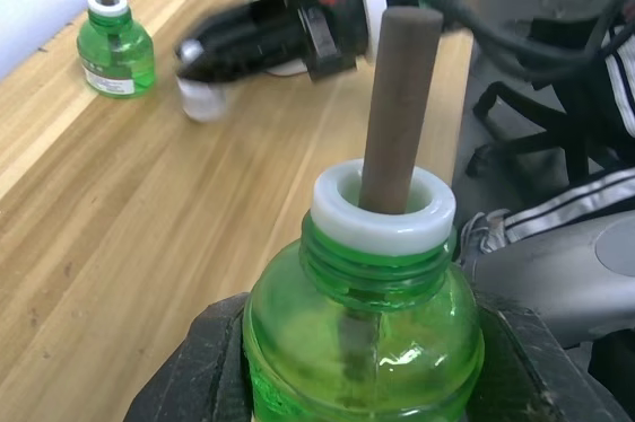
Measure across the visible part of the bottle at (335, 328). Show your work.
Real size ≈ 3.9 cm
Edges: (244, 342), (476, 307)
Size in the image = sqrt((476 - 244)^2 + (342 - 307)^2) = 235 px
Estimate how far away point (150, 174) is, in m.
0.25
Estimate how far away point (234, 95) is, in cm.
29.5
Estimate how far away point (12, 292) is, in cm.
19.5
